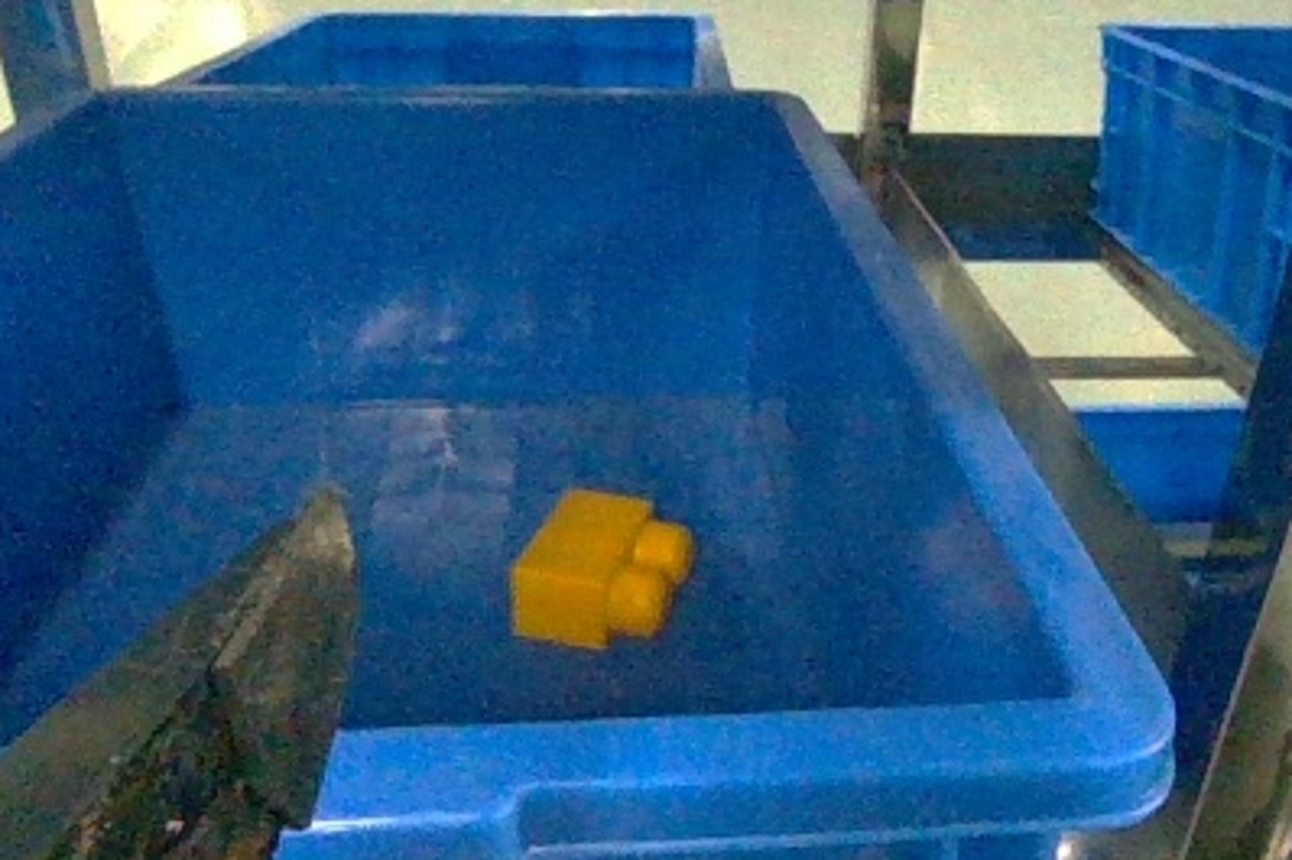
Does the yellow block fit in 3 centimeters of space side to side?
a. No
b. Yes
a.
